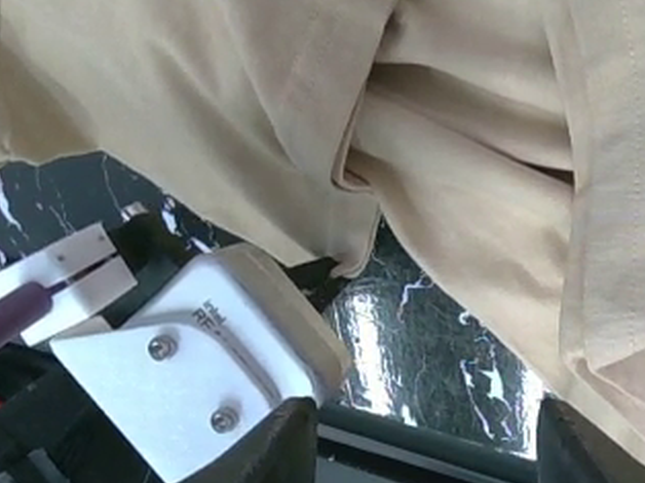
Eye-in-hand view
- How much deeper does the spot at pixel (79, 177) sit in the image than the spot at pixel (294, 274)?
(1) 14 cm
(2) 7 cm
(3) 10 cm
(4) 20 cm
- (3)
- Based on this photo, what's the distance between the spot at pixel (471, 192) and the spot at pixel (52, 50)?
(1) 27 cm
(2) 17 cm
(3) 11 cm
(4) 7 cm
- (2)
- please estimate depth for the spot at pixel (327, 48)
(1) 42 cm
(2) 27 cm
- (2)
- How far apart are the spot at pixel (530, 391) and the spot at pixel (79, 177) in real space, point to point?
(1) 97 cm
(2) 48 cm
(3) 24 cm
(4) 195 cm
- (3)
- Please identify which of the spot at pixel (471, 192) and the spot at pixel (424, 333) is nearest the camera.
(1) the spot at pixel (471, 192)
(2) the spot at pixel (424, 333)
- (1)
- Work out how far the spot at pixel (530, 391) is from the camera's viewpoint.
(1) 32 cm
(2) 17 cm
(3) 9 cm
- (1)
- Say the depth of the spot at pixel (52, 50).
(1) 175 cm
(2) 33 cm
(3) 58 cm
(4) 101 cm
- (2)
